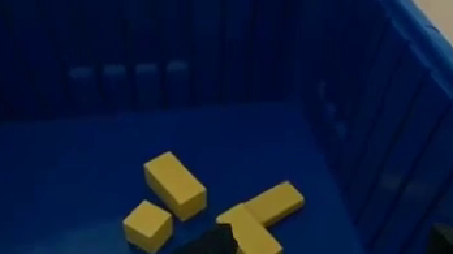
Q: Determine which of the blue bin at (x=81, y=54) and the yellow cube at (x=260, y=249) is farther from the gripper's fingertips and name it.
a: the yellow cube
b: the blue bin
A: b: the blue bin
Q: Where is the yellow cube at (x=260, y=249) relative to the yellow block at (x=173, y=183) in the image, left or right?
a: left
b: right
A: b: right
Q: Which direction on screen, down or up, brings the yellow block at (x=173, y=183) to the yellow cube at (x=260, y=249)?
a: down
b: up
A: a: down
